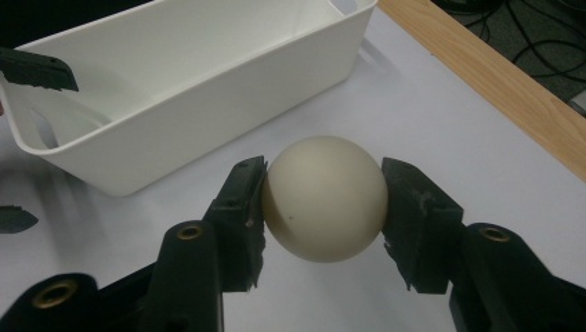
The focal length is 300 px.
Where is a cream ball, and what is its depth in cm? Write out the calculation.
Position in the image: (322, 198)
Edges: (263, 199), (387, 199)
Span in the image = 387 - 263 = 124 px
Physical span: about 3.7 cm
Distance from the camera = focal length * physical span / span in the image = 300 * 3.7 / 124 = 9.0 cm
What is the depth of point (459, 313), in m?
0.07
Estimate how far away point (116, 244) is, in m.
0.24
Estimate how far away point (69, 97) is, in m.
0.25
